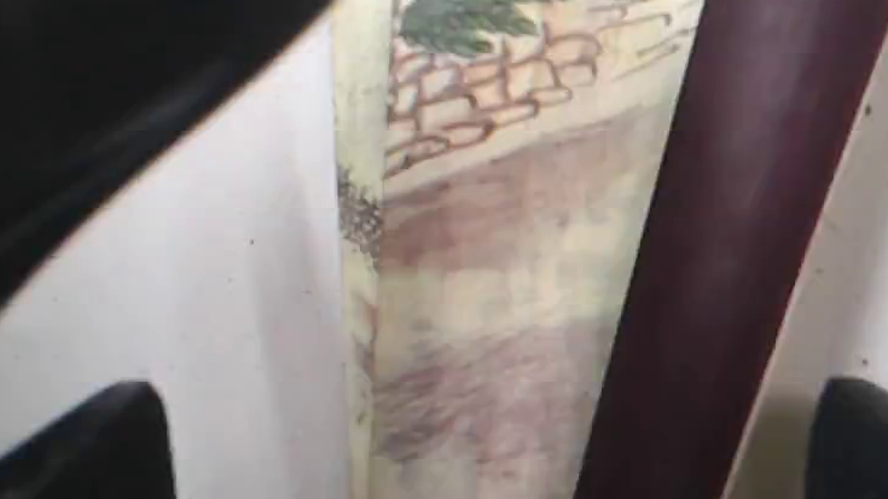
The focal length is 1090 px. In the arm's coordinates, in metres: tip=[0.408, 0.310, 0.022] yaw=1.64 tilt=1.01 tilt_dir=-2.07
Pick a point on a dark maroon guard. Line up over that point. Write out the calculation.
Dark maroon guard: at (742, 220)
Spot straight below the gripper: (636, 455)
Error right in the picture ≈ 0.015 m
Error up in the picture ≈ 0.028 m
Picture right, in the arm's axes = (cos(yaw), sin(yaw)) = (cos(1.64), sin(1.64)) = (-0.069, 0.998)
Picture up, in the arm's axes = (-sin(yaw), cos(yaw)) = (-0.998, -0.069)
Move = error right · picture right + error up · picture up = 0.015 · (-0.069, 0.998) + 0.028 · (-0.998, -0.069) = (-0.029, 0.013) m
Goal = tip + move = (0.408, 0.310) + (-0.029, 0.013) = (0.379, 0.323) m
Distance to move = √((-0.029)² + 0.013²) = 0.032 m
Lined up already (within 0.02 m)? 0.032 ≥ 0.02, so no
